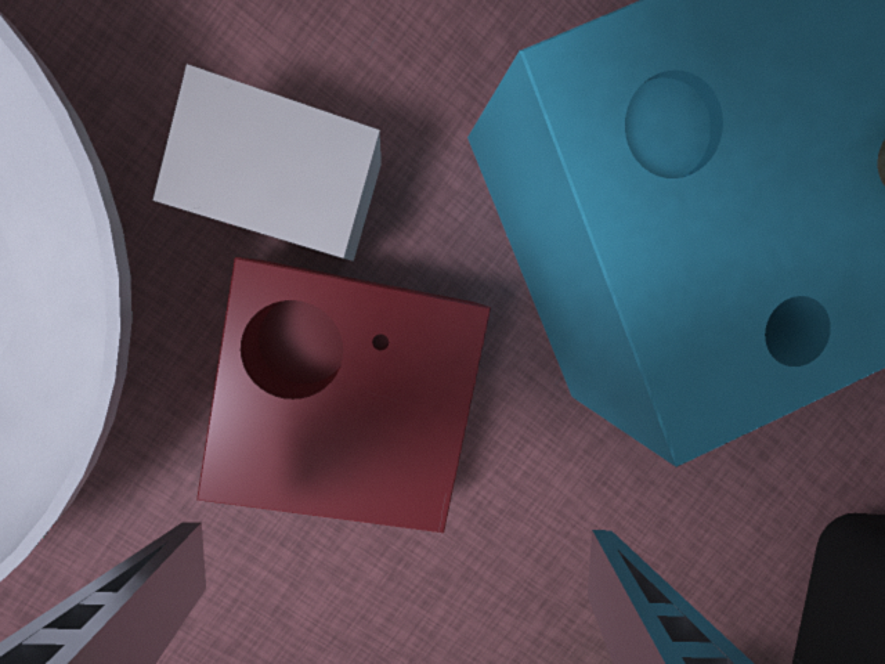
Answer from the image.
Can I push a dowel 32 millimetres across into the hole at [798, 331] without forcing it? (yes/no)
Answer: No
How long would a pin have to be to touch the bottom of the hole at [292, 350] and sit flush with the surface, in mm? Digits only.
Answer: 20
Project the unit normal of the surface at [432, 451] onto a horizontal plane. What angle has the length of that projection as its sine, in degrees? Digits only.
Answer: 0
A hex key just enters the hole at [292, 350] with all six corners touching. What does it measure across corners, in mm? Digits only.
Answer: 28
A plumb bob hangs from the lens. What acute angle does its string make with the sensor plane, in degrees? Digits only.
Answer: 81
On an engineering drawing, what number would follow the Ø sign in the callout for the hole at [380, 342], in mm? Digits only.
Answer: 5
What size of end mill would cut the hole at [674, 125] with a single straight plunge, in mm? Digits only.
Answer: 22
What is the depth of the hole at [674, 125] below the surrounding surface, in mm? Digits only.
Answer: 4
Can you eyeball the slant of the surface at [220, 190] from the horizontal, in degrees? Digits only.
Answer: 0
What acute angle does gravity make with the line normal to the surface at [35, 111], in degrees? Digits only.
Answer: 44
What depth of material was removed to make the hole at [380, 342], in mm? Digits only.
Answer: 5
